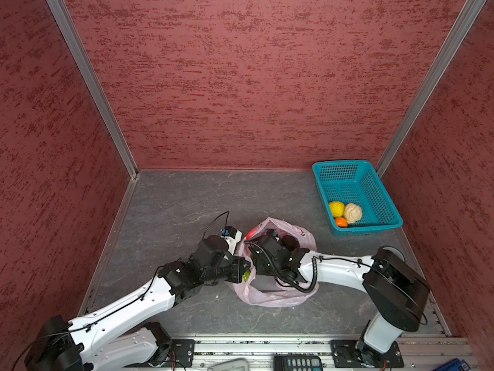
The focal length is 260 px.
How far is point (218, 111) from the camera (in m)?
1.02
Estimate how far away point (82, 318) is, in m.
0.44
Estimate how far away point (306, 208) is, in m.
1.11
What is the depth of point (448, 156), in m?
0.86
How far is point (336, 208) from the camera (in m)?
1.03
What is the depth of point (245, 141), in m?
1.14
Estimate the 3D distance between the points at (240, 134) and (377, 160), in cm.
67.5
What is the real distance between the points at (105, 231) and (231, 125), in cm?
67.1
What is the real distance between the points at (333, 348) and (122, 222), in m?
0.90
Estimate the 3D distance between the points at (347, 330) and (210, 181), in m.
0.79
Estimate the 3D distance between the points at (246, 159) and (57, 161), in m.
0.73
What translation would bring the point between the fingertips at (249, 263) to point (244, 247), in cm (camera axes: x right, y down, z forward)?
-1.5, -5.8, -4.3
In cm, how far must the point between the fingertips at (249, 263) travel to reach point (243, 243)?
8.9
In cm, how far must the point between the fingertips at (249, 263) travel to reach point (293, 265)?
17.7
